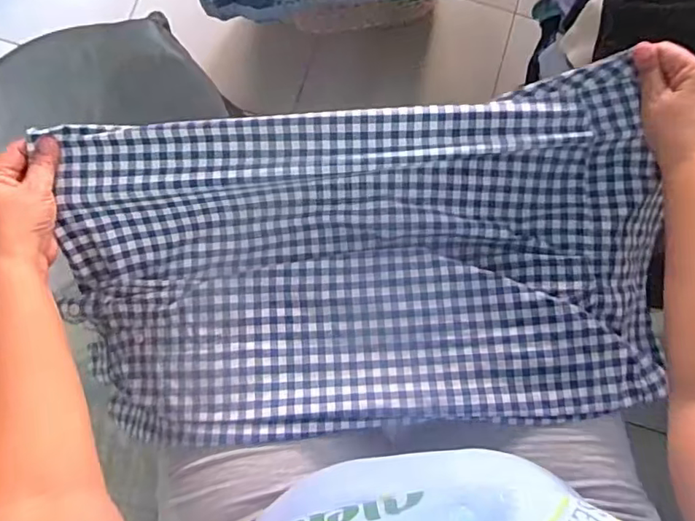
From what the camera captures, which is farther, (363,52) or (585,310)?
(363,52)

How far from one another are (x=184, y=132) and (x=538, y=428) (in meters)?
0.436

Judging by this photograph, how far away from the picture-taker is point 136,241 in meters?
0.554

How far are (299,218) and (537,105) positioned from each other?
0.858ft

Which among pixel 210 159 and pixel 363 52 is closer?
pixel 210 159

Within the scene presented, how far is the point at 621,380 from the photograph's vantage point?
0.488 m

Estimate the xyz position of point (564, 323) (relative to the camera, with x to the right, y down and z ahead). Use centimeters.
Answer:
(20.7, 6.0, 49.2)

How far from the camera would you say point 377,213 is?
53.0 cm

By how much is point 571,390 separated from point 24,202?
1.727 ft

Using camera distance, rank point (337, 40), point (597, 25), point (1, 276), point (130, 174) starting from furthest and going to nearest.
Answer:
point (337, 40) → point (597, 25) → point (130, 174) → point (1, 276)

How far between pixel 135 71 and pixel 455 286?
0.525 metres

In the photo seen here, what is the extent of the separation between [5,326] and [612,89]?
22.64 inches

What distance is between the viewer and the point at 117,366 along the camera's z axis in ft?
1.773

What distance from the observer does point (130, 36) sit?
72.6 cm

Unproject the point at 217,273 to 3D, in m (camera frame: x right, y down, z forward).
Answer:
(-0.129, 0.013, 0.535)

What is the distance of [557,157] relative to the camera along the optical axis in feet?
1.714

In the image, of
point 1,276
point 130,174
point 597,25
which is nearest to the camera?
point 1,276

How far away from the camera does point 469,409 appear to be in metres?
0.484

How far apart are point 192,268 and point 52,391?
0.172 meters

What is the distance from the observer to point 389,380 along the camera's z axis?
0.496m

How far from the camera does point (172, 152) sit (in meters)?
0.521

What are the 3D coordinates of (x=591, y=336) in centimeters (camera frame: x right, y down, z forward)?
(23.2, 7.2, 49.0)

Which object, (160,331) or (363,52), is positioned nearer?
(160,331)
